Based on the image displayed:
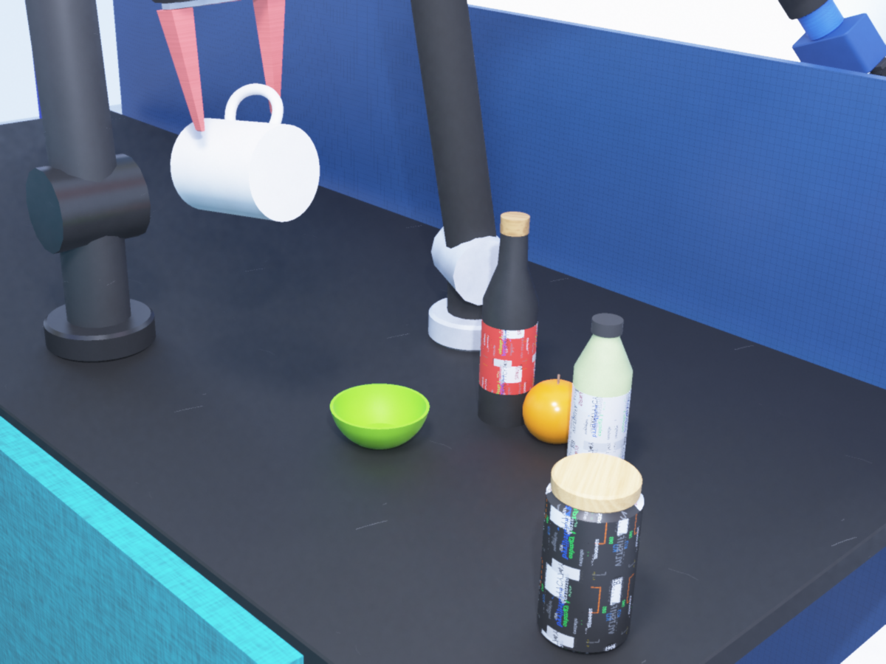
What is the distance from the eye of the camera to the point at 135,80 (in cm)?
256.2

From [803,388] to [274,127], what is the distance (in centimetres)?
71.5

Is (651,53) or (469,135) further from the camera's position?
(651,53)

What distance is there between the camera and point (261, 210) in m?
1.054

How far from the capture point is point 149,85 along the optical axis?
252.4cm

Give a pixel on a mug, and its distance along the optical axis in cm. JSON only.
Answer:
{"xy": [246, 164], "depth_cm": 103.7}

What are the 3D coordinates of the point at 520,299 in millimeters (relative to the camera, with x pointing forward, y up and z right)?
(1229, 34, 80)

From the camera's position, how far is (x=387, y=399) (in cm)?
128.4

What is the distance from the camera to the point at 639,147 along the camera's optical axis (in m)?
1.624

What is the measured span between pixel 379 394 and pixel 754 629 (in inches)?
18.91

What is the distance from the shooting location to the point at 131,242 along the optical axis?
5.908 feet

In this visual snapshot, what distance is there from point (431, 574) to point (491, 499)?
139mm

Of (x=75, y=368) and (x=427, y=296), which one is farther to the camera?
(x=427, y=296)

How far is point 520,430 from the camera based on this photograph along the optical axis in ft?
4.197

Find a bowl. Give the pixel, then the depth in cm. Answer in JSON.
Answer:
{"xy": [379, 414], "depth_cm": 128.1}

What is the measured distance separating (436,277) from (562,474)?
2.685 ft

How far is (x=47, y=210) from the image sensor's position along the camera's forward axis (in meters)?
1.350

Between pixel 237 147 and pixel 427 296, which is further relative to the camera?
pixel 427 296

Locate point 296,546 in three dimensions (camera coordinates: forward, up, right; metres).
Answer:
(1.066, -0.193, -0.132)
